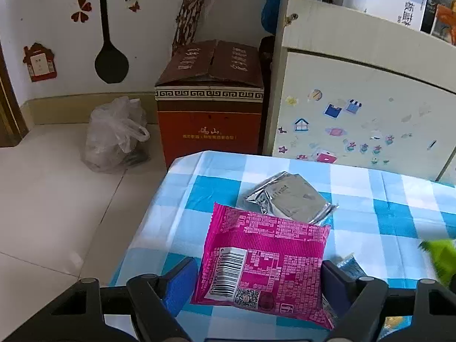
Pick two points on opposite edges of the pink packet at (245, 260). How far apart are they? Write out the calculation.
Actual size ≈ 6.2 cm
Edge pixels: (203, 253), (320, 274)
Size in pixels = √((320 − 203)² + (274 − 253)²) = 119 px
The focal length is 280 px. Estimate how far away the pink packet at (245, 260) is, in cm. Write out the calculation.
Distance = focal length × actual size ÷ size in pixels = 280 × 6.2 ÷ 119 = 14.6 cm
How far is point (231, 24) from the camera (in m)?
0.63
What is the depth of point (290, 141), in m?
0.34
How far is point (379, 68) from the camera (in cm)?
25.9
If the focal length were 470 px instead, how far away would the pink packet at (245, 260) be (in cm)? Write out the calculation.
Distance = focal length × actual size ÷ size in pixels = 470 × 6.2 ÷ 119 = 24.5 cm
